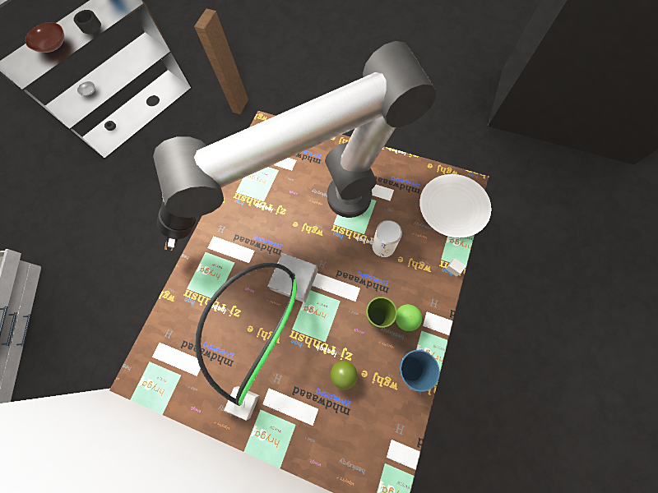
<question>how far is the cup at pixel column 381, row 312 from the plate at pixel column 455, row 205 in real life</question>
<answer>approximately 39.2 centimeters</answer>
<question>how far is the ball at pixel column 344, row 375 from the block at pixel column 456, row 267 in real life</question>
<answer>approximately 40.9 centimeters</answer>
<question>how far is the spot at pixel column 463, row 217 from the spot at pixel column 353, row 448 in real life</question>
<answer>approximately 68.5 centimeters</answer>
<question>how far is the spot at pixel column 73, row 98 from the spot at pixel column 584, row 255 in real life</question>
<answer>approximately 303.1 centimeters</answer>
